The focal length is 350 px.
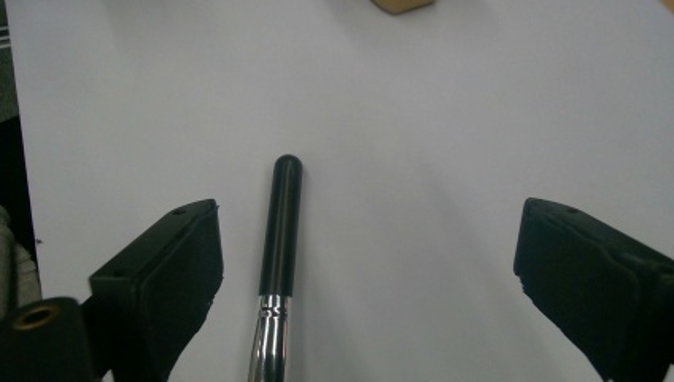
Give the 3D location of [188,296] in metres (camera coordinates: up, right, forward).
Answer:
(-0.023, -0.033, 0.077)

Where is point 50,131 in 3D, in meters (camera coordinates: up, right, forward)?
(0.035, -0.164, 0.196)

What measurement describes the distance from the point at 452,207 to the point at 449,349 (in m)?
0.077

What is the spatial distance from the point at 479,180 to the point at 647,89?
16.5 centimetres

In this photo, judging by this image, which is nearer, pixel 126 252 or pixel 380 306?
pixel 126 252

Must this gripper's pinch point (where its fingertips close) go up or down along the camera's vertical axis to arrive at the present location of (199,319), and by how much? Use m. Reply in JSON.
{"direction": "down", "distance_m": 0.022}

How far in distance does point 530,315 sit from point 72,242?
0.242 metres

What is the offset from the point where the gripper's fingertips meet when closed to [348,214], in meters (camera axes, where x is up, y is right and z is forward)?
(-0.004, -0.002, 0.082)

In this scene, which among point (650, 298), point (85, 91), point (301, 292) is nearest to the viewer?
point (650, 298)

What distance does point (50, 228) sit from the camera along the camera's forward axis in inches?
6.92

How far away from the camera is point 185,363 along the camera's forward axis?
15.9 cm

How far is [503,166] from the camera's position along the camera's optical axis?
0.217 meters

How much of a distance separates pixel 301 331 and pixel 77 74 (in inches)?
8.13

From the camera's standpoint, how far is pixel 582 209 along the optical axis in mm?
211

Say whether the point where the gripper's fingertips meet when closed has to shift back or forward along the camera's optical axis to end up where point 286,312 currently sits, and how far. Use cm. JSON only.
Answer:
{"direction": "forward", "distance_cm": 4.7}

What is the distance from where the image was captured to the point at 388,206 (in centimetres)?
19.9

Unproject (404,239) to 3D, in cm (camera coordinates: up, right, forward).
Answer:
(-2.6, 3.8, 19.2)

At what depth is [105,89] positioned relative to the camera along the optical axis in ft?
0.688

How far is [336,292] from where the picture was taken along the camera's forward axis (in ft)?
0.584

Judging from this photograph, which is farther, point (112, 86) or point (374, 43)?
point (374, 43)

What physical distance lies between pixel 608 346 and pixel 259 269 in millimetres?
145

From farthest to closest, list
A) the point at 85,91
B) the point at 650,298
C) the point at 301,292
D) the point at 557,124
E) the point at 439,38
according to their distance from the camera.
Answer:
the point at 439,38 → the point at 557,124 → the point at 85,91 → the point at 301,292 → the point at 650,298

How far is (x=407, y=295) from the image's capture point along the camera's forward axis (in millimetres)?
181

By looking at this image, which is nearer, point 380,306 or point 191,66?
point 380,306

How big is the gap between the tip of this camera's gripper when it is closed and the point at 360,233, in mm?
80

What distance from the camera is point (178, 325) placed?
0.073 meters
